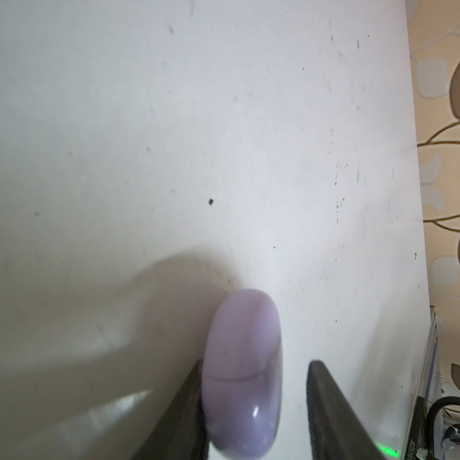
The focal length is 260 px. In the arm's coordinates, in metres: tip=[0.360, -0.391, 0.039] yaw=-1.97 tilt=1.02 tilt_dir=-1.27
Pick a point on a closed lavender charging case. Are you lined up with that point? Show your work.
Closed lavender charging case: pixel (240, 371)
Where the gripper would land if lowered straight down: (229, 362)
Gap right in the picture: about -0.021 m, ignoring height (the point only appears right of the landing spot because of the viewpoint)
Gap up in the picture: about 0.009 m, ignoring height (the point only appears below the landing spot because of the viewpoint)
Picture right, in the arm's axes = (cos(yaw), sin(yaw)) = (cos(-1.97), sin(-1.97)) = (-0.389, -0.921)
Picture up, in the arm's axes = (-sin(yaw), cos(yaw)) = (0.921, -0.389)
Move = gap right * picture right + gap up * picture up = -0.021 * (-0.389, -0.921) + 0.009 * (0.921, -0.389) = (0.016, 0.016) m
Target = tip + move = (0.360, -0.391) + (0.016, 0.016) = (0.376, -0.375) m
Distance to move = sqrt(0.016^2 + 0.016^2) = 0.023 m
Lined up (within 0.02 m)? 0.023 >= 0.02, so no
